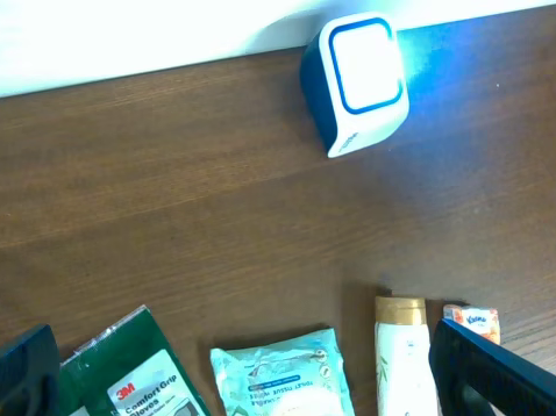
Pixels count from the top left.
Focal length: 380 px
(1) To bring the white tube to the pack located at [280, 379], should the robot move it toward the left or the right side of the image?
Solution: left
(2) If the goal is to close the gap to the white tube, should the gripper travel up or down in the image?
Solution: down
